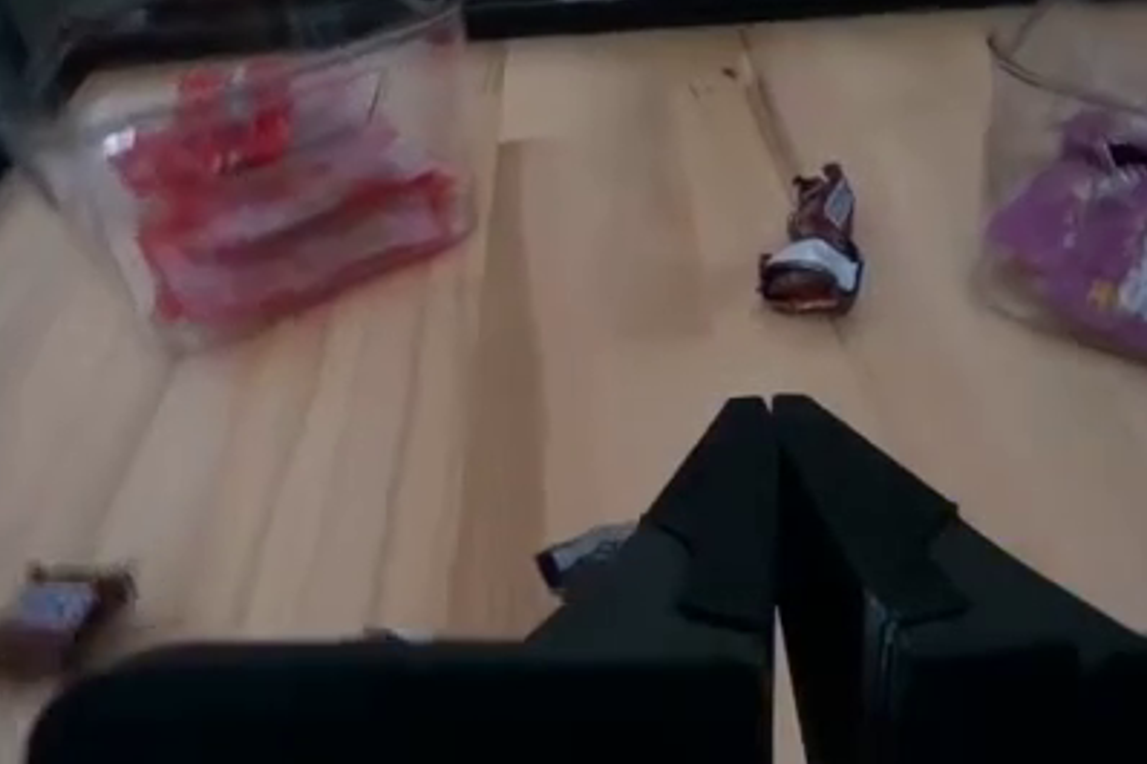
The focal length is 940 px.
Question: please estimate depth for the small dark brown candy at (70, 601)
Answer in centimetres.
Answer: Roughly 25.5 cm.

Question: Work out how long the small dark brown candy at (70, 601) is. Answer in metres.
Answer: Roughly 0.039 m.

